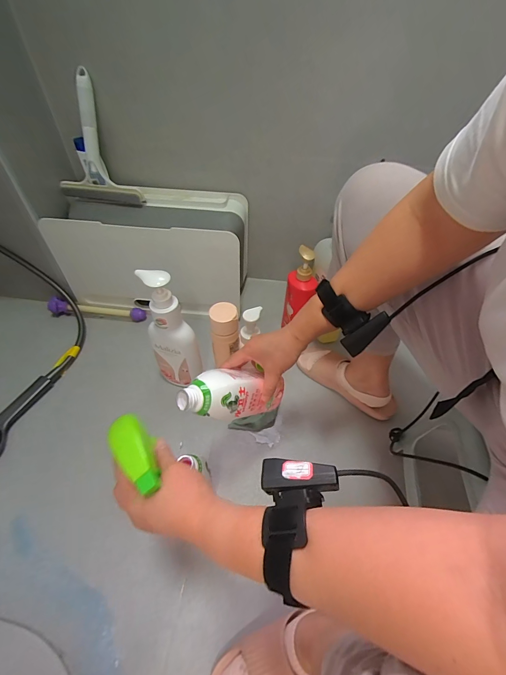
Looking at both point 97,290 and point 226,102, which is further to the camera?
point 97,290

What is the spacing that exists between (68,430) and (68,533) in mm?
221

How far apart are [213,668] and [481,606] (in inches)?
18.30

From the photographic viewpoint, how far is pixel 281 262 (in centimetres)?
97.3

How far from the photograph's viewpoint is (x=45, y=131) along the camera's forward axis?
32.81 inches

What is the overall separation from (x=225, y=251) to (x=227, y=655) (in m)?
0.72

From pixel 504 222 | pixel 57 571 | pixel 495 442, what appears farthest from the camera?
pixel 57 571

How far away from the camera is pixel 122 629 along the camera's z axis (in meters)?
0.46

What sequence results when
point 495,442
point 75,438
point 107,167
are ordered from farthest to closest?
point 107,167
point 75,438
point 495,442

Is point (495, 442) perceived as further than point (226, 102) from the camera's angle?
No

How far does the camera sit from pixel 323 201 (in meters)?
0.82

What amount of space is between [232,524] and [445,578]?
0.15 metres

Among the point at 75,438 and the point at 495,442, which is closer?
the point at 495,442

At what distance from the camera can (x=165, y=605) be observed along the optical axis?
0.48 meters

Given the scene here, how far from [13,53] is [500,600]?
1054mm

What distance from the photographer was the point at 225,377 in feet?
1.38

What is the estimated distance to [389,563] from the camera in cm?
18.6

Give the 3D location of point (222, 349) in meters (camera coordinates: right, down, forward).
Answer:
(-0.063, 0.026, 0.631)

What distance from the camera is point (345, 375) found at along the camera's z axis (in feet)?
2.19

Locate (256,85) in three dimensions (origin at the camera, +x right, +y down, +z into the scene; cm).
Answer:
(0.7, -44.5, 54.0)

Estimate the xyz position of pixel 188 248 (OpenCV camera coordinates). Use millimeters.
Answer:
(-156, -215, 741)

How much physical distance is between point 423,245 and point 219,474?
1.734 feet

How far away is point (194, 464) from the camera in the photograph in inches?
17.58
